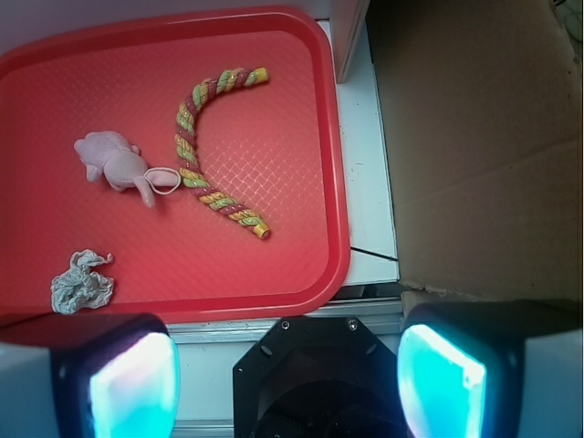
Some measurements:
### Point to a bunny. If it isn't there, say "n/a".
114,162

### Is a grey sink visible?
No.

